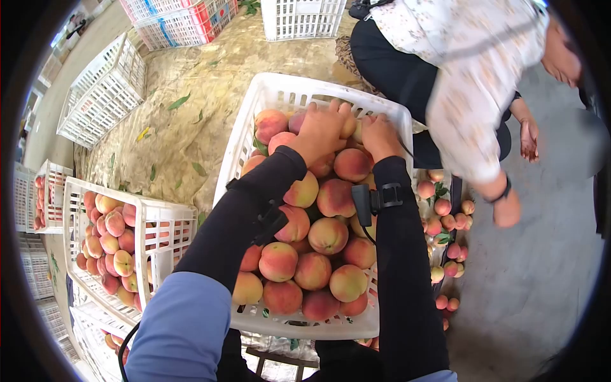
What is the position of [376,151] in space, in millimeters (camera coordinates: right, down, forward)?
(112, -65, 319)

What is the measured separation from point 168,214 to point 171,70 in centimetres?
74.8

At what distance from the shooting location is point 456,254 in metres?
0.631

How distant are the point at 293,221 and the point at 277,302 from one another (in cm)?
16.0

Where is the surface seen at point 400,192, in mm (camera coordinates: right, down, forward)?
(133, 5, 272)

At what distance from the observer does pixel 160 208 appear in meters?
0.356

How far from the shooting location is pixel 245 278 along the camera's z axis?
0.322 metres

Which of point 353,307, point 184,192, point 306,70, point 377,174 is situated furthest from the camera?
point 306,70

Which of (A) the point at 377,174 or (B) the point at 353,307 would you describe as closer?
(A) the point at 377,174

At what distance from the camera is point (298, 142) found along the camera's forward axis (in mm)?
333

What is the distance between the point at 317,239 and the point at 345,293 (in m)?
0.119

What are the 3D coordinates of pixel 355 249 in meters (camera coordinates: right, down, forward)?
(0.090, 0.122, 0.373)

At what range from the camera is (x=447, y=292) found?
2.163ft

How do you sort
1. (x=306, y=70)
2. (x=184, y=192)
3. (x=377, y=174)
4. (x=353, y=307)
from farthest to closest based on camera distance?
1. (x=306, y=70)
2. (x=184, y=192)
3. (x=353, y=307)
4. (x=377, y=174)

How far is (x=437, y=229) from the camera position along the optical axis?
2.021ft

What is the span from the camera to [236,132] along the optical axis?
317 mm

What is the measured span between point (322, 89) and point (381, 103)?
13.0cm

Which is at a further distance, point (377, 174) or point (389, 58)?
point (389, 58)

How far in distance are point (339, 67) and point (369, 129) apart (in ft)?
1.206

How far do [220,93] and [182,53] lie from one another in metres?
0.433

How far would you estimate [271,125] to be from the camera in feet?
1.248

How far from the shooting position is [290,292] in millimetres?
332

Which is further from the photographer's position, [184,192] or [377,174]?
[184,192]
